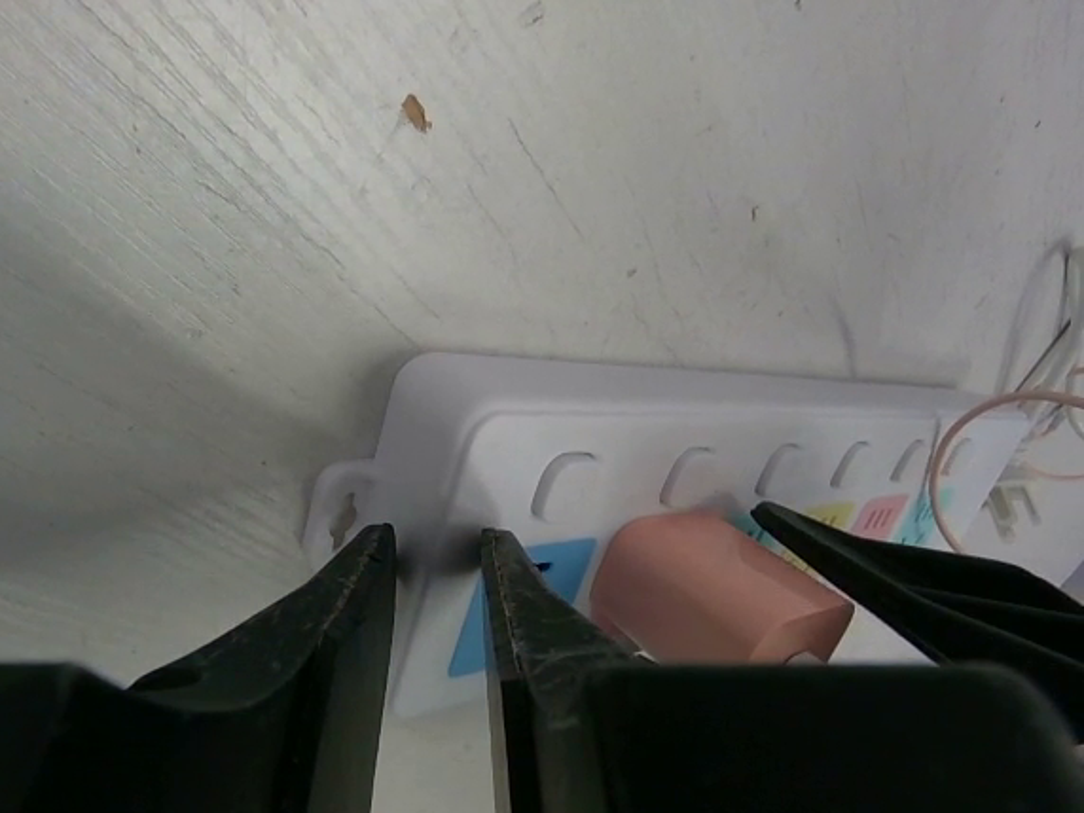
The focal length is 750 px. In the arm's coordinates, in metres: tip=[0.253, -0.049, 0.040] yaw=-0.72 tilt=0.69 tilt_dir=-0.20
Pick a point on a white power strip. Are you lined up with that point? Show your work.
White power strip: pixel (556, 453)
Spot straight below the gripper: (436, 545)
Offset right in the image ~ 0.024 m
Offset up in the image ~ 0.016 m
Image right, in the arm's axes = (cos(yaw), sin(yaw)) = (cos(-0.72), sin(-0.72)) = (0.752, -0.659)
Image up, in the arm's axes = (-sin(yaw), cos(yaw)) = (0.659, 0.752)
Move = offset right * image right + offset up * image up = 0.024 * (0.752, -0.659) + 0.016 * (0.659, 0.752) = (0.029, -0.004) m
Target = tip + move = (0.253, -0.049) + (0.029, -0.004) = (0.282, -0.053) m
Length of the move = sqrt(0.029**2 + (-0.004)**2) = 0.029 m
Lined up (within 0.02 m)? 0.029 >= 0.02, so no
